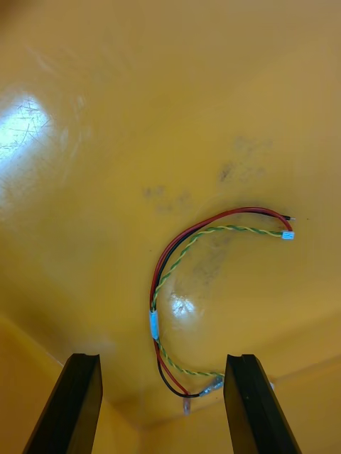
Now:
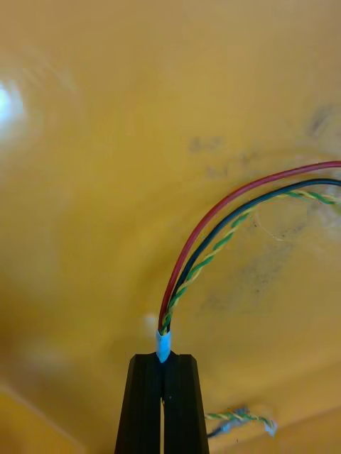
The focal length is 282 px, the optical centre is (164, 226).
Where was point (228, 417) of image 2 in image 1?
[205, 379]
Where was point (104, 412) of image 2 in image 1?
[114, 372]
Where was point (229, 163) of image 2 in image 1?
[171, 202]
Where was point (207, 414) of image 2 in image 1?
[189, 377]
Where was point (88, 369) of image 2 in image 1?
[99, 340]
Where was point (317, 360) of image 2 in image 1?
[265, 335]
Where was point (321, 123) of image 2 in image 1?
[227, 174]
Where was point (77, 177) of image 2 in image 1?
[79, 216]
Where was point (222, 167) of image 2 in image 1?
[167, 204]
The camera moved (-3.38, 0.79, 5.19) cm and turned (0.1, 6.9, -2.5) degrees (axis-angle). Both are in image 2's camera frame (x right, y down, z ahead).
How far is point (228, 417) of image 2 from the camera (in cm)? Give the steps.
Match in image 1: (205, 379)
Lens distortion: small
Corrected for the turn = (205, 379) rotated by (-0.1, -6.9, 2.5) degrees = (164, 379)
Shift in x = 164 - 228 = -64 px
Pixels from centre = 164 - 164 = 0 px
Depth = (focal length · move right - pixels from centre · move ahead) / shift = (282 · (-3.38) - 0 · 5.19) / (-64) = (-953.16 - 0) / (-64) = -953.16 / (-64) = 14.9 cm
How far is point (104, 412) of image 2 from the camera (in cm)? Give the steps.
Match in image 1: (114, 372)
Lens distortion: small
Corrected for the turn = (114, 372) rotated by (-0.1, -6.9, 2.5) degrees = (71, 374)
Shift in y = 374 - 412 = -38 px
Pixels from centre = 374 - 226 = 148 px
Depth = (focal length · move down - pixels from centre · move ahead) / shift = (282 · 0.79 - 148 · 5.19) / (-38) = (222.78 - 768.12) / (-38) = -545.34 / (-38) = 14.4 cm
